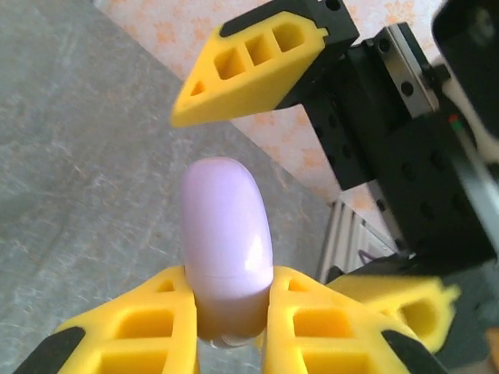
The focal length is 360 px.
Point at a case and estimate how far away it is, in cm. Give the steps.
Position in the image: (226, 243)
Edge pixels: (222, 156), (231, 342)
Size in pixels = sqrt((231 - 222)^2 + (342 - 156)^2) = 186 px
Physical size ≈ 4.2 cm
Depth = focal length * physical size / size in pixels = 360 * 4.2 / 186 = 8.1 cm
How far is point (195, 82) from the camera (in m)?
0.132
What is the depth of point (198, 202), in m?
0.079
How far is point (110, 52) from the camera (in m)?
0.665
